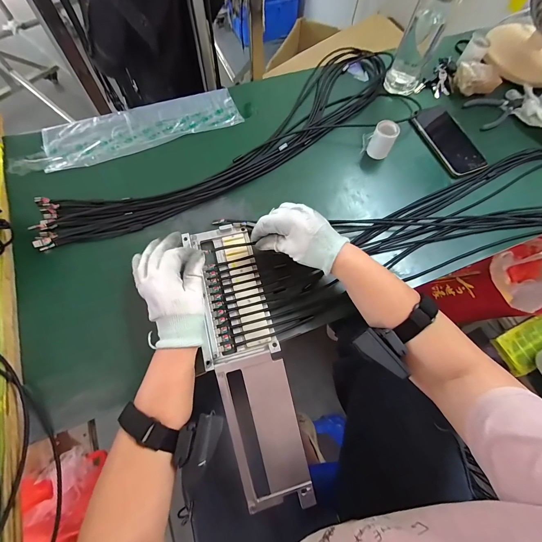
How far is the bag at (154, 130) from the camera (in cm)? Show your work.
Endpoints: (45, 152), (236, 108)
Physical size ≈ 36.5 cm
Size in the image = √((236 - 45)² + (152 - 108)²) = 196 px
Focal length ≈ 280 px
Distance from the camera = focal length × physical size / size in the image = 280 × 36.5 / 196 = 52.1 cm
